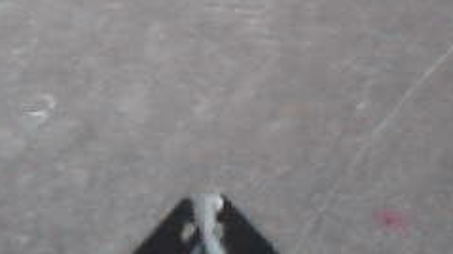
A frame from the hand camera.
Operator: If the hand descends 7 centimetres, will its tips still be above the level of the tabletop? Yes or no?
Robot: yes
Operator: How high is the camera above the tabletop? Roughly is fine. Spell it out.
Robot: twenty-two centimetres
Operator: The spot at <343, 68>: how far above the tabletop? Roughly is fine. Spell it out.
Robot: zero centimetres
